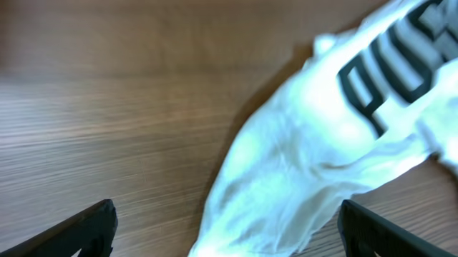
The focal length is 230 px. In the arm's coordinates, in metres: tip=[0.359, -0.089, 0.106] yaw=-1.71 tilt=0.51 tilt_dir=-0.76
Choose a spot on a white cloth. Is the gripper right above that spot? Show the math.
White cloth: pixel (317, 152)
Going straight down, the gripper lands at: (185, 159)
Gap right in the image: about 0.145 m
Gap up in the image: about 0.001 m
Image right, in the arm's axes = (cos(yaw), sin(yaw)) = (cos(-1.71), sin(-1.71)) = (-0.139, -0.990)
Image up, in the arm's axes = (-sin(yaw), cos(yaw)) = (0.990, -0.139)
Move = gap right * image right + gap up * image up = 0.145 * (-0.139, -0.990) + 0.001 * (0.990, -0.139) = (-0.019, -0.144) m
Target = tip + move = (0.359, -0.089) + (-0.019, -0.144) = (0.340, -0.233) m
Distance to move = sqrt((-0.019)^2 + (-0.144)^2) = 0.145 m
Lined up (within 0.02 m)? 0.145 >= 0.02, so no
